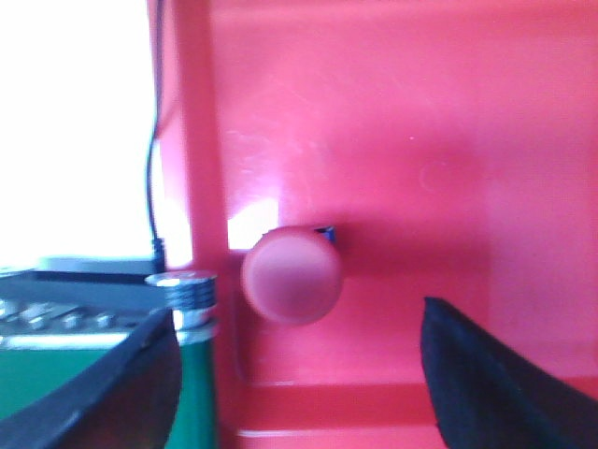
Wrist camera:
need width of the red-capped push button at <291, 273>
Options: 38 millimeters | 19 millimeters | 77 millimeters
38 millimeters
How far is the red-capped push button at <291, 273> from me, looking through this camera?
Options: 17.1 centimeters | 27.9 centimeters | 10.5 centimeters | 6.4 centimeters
17.1 centimeters
